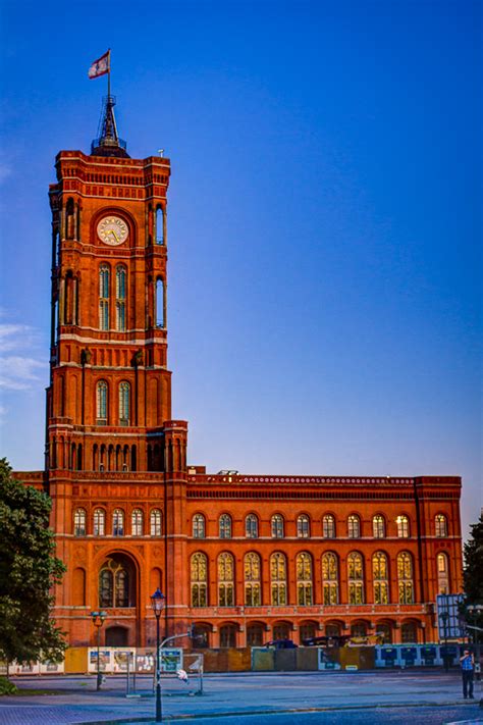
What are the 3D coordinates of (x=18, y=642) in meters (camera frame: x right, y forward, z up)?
(-10.33, 52.28, -13.00)

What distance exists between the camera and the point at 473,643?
74.8 m

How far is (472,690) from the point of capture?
4522 centimetres

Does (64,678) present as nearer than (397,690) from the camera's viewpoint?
No

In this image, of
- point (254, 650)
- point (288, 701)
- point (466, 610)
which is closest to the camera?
point (288, 701)

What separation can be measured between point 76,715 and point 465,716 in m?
13.5

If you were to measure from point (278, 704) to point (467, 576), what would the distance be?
2970cm

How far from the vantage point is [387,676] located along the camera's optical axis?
64438 mm

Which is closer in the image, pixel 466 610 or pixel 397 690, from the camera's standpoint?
pixel 397 690

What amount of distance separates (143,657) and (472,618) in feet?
68.8

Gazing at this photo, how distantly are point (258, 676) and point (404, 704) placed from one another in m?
29.3

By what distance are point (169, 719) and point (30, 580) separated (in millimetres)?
15864

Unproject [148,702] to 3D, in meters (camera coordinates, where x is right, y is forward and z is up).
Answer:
(-3.98, 48.12, -14.49)

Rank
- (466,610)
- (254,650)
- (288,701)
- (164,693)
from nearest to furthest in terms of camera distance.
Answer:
(288,701) < (164,693) < (466,610) < (254,650)

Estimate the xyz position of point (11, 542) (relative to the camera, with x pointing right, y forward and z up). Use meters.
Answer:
(-10.90, 53.44, -8.55)

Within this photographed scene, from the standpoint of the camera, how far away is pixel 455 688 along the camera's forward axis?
51156 mm

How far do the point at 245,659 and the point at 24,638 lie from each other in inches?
1152

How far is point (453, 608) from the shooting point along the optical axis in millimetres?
77250

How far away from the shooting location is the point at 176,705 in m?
44.8

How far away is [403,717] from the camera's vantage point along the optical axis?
119ft

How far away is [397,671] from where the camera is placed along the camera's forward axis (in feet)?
239

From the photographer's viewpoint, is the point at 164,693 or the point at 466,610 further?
the point at 466,610

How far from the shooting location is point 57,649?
2206 inches
